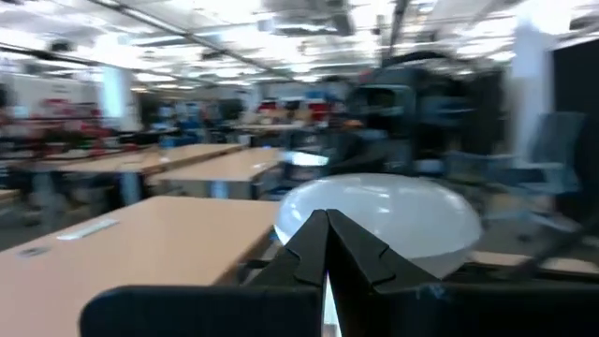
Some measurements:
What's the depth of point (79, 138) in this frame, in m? About 3.197 m.
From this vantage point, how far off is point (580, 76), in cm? About 252.5 cm.
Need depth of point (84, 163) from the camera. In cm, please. About 271.4 cm.
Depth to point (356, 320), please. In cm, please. About 7.0 cm.
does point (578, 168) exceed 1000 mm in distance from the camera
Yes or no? Yes.
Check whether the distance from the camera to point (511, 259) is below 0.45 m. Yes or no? No.
